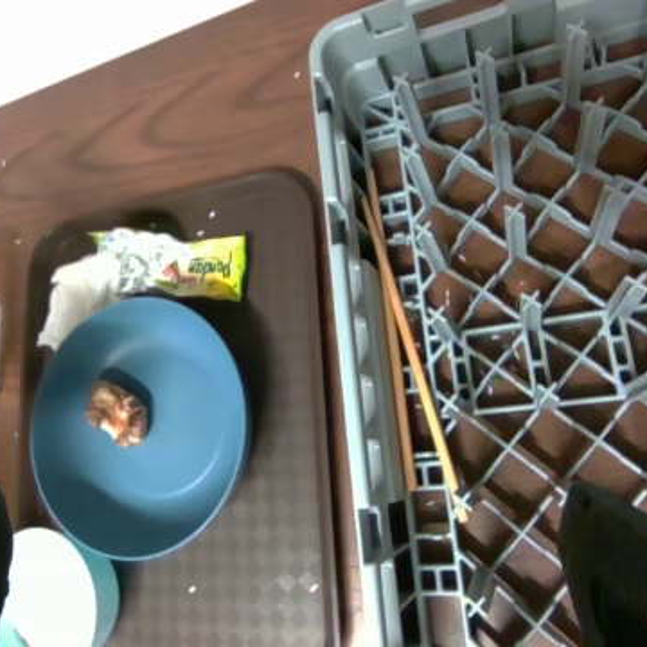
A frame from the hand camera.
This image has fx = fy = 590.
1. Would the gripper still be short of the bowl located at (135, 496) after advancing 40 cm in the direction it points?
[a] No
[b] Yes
a
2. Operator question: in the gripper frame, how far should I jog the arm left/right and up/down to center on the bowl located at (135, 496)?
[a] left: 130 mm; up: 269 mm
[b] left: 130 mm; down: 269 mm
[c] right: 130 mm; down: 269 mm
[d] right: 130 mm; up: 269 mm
b
